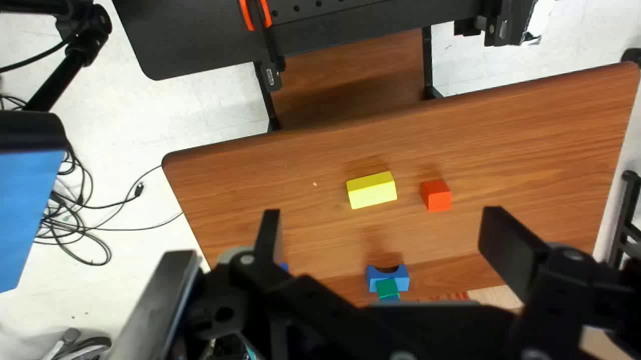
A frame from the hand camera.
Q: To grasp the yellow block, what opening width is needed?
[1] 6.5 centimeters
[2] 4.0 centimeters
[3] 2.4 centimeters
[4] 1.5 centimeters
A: 2
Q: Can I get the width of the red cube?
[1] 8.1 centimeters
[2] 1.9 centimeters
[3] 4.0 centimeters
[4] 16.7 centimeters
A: 3
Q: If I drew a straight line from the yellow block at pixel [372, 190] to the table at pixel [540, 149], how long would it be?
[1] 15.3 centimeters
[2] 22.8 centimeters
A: 2
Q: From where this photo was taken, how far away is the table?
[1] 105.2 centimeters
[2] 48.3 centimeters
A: 2
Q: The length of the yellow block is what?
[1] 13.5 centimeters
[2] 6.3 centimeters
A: 2
